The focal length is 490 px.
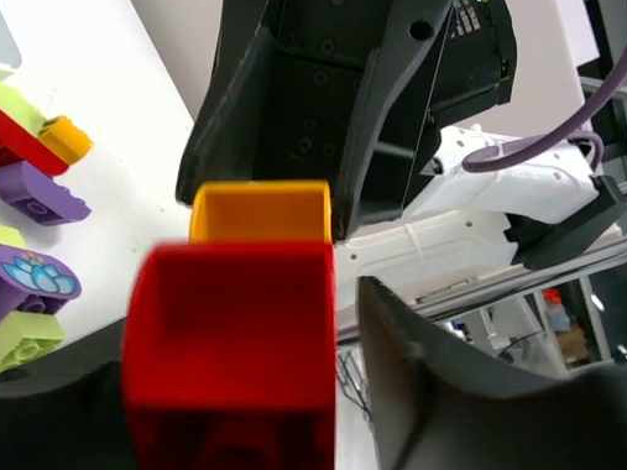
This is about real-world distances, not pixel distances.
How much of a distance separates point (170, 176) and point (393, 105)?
47.0 centimetres

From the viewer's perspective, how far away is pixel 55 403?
61 mm

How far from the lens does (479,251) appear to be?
472mm

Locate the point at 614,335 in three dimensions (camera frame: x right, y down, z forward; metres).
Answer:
(1.979, 0.663, 3.188)

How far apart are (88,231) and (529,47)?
0.629 meters

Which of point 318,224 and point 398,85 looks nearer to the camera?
point 318,224

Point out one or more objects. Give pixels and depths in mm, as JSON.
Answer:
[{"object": "red lego", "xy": [233, 350], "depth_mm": 82}]

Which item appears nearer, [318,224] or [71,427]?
[71,427]

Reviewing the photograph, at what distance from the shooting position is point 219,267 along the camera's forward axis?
8.5 cm

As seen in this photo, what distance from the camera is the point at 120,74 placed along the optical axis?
22.54 inches

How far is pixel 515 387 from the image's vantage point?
64mm

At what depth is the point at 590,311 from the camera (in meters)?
3.155

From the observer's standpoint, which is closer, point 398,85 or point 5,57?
point 398,85

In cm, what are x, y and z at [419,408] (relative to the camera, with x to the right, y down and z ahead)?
(1.8, 2.9, 8.0)

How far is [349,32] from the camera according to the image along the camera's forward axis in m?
0.174

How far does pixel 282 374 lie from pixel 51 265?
0.936 feet

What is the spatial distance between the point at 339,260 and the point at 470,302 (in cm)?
37.2

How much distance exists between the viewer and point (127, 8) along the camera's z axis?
0.659m
